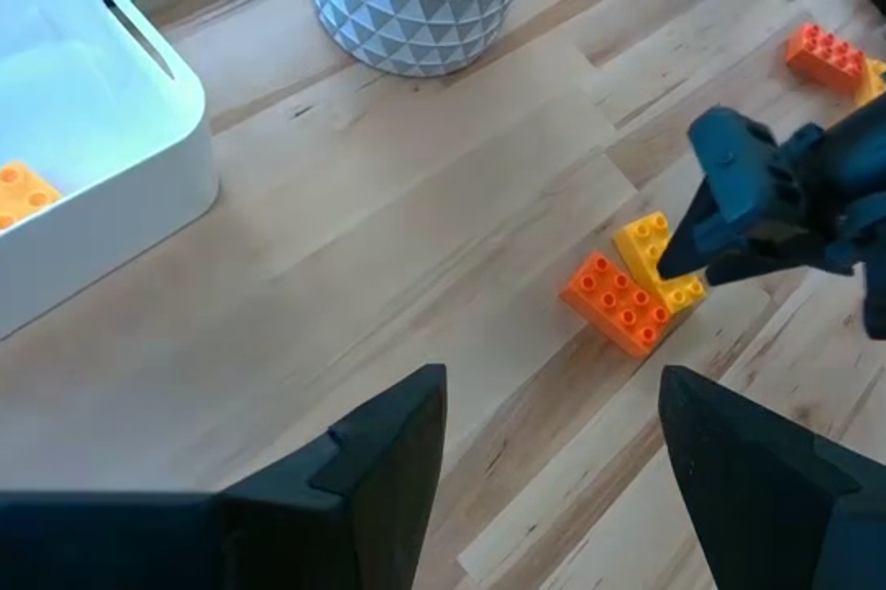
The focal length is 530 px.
Prompt: For a person standing where the camera is and facing the same way, which hand, left or right, is nearer to the yellow-orange block at (643, 238)?
Response: right

Prompt: In the camera view, which side of the yellow-orange block at (643, 238), right or left, faces away from the gripper?
Response: right

Prompt: Were the white tray at (92, 108) exchanged with an item placed at the very middle of the picture, in which direction, left or right, would the white tray at (92, 108) be carried?
Response: right

